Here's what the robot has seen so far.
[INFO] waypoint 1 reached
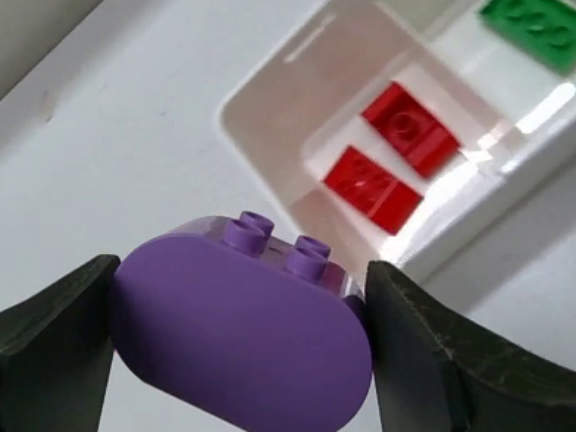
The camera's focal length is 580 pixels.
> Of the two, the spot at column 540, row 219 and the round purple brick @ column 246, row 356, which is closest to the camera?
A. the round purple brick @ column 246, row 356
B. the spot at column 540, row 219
A
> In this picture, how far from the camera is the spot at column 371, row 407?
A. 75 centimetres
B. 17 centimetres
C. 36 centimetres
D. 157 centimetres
C
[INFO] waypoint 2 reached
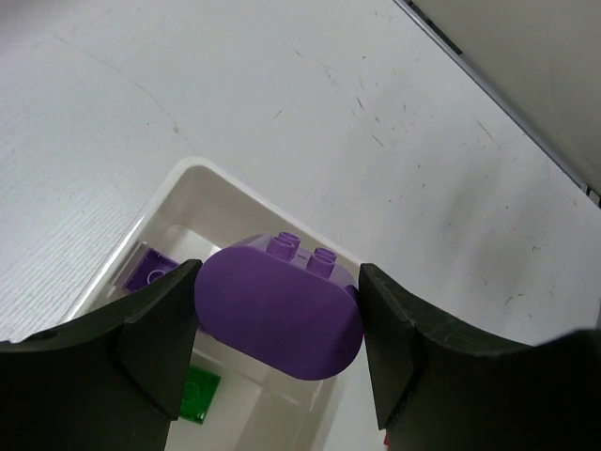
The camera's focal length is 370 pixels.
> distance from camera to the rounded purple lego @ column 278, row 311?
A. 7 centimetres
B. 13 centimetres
B
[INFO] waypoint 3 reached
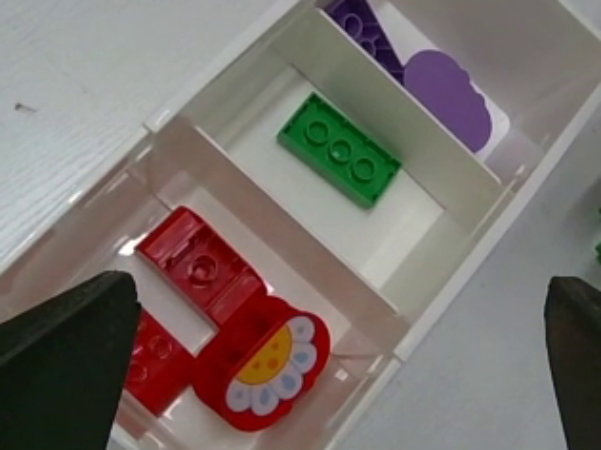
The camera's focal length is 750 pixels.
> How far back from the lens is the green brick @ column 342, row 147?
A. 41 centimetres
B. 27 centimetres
A
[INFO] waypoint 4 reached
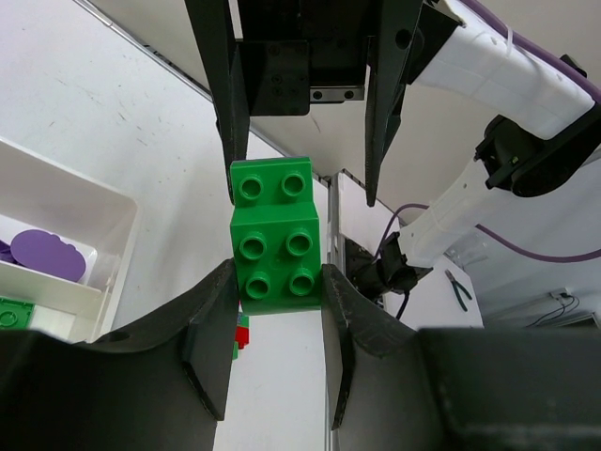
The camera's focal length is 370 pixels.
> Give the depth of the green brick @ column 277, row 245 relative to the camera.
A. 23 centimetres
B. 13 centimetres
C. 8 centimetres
B
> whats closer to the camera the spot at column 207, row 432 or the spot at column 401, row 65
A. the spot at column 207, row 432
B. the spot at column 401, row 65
A
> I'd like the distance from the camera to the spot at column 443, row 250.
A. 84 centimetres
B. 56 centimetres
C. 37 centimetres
B
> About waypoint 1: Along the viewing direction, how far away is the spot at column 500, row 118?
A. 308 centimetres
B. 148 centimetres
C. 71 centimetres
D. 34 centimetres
D
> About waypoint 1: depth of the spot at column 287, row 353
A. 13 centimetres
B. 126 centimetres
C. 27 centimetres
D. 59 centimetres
A
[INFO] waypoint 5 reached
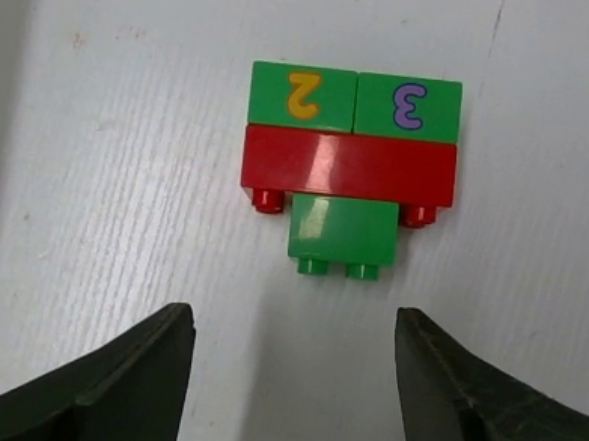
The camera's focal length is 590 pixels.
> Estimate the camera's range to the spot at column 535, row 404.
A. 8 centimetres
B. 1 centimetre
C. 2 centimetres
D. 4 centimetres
A
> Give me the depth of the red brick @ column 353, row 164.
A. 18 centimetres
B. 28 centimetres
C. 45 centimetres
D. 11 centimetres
A
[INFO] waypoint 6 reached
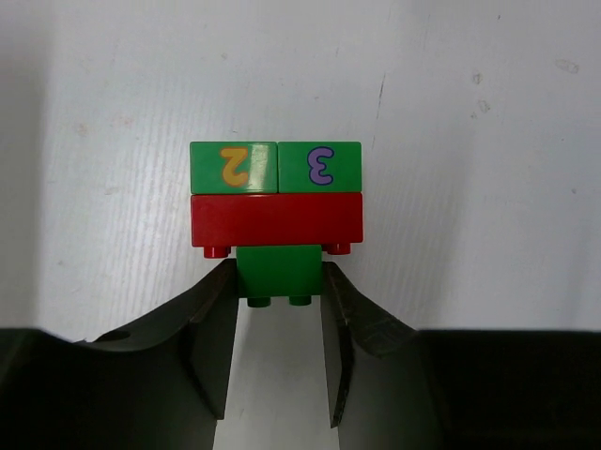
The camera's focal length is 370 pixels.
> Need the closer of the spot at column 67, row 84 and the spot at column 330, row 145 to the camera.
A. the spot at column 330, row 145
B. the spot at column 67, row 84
A
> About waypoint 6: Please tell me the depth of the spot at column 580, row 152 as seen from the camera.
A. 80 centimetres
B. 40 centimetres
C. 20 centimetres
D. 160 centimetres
C
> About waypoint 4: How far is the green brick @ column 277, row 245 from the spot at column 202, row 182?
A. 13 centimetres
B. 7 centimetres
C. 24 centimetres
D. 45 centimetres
D
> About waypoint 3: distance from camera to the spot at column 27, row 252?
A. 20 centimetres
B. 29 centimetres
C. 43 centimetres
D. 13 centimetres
B
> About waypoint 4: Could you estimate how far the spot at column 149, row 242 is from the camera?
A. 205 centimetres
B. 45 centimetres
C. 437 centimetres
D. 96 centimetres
B
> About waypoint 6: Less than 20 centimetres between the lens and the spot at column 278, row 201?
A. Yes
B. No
A
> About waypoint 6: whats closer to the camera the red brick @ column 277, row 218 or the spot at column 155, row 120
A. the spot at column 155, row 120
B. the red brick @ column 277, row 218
B
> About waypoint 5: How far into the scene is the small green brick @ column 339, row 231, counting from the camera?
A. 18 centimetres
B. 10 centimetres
A
